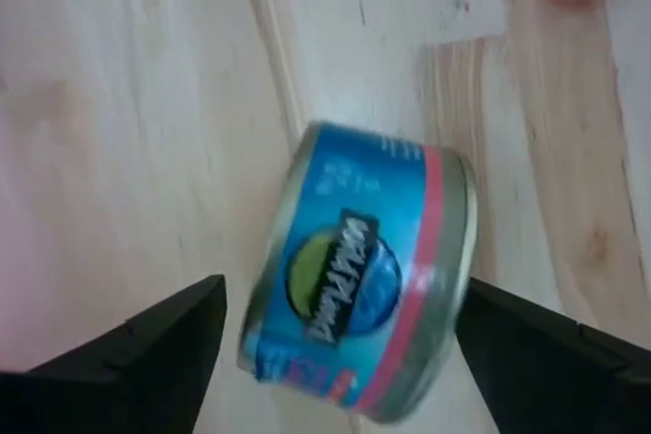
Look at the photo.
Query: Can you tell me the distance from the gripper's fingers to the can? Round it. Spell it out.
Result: three centimetres
